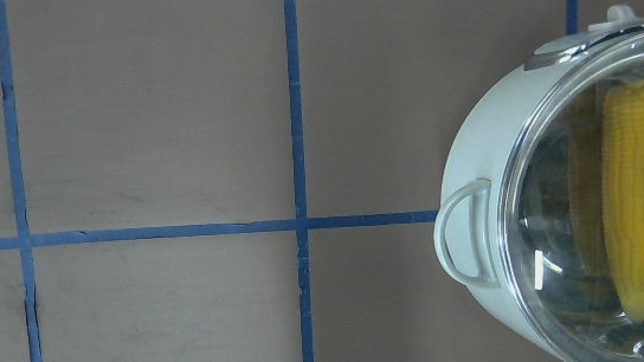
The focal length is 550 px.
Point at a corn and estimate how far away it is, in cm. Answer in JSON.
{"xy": [633, 163], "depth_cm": 39.3}
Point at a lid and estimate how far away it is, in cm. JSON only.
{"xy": [584, 191], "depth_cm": 43.1}
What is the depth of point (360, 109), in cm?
47.0
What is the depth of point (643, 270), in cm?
40.9
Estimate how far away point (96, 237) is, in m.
0.47
